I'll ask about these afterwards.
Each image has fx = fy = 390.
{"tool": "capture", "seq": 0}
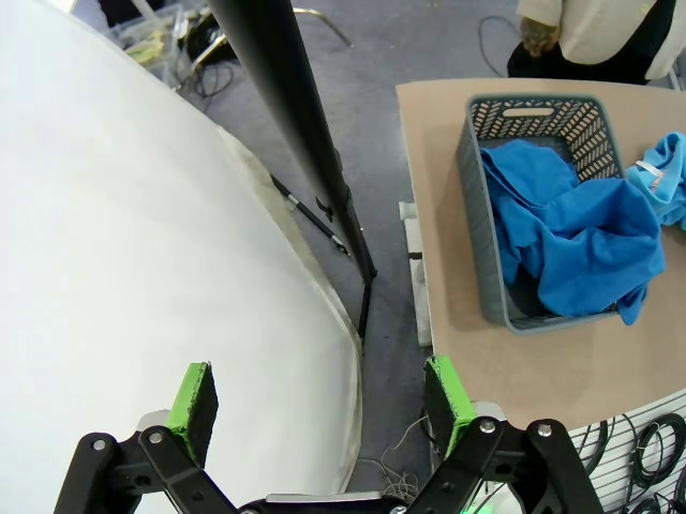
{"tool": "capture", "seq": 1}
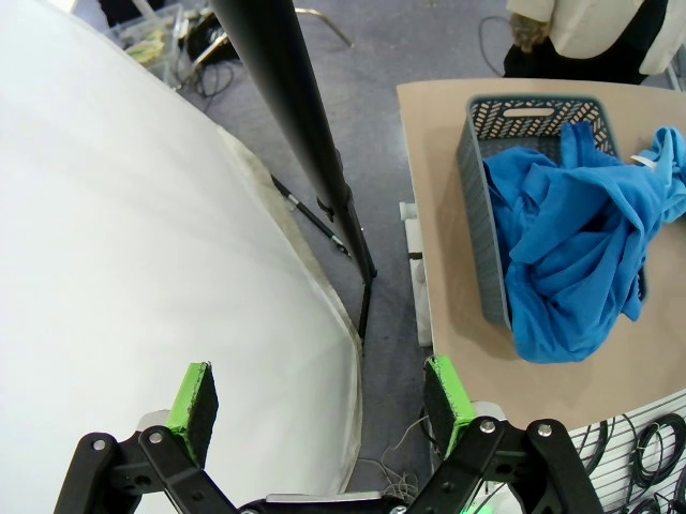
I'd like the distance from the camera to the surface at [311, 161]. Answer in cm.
22.7 centimeters.

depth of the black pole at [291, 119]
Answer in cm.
17.2 centimeters.

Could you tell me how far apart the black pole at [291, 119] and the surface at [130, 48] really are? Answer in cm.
212.7 centimeters.

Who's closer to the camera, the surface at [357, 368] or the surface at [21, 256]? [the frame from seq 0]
The surface at [21, 256].

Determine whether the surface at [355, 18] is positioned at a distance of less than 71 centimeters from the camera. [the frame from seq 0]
No.

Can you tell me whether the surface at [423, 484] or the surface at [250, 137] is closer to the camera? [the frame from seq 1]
The surface at [423, 484].

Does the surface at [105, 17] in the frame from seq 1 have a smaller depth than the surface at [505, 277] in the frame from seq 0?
No.

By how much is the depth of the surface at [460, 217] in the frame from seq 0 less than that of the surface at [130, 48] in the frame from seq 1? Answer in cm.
108.7 centimeters.

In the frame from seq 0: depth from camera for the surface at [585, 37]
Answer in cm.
59.6 centimeters.

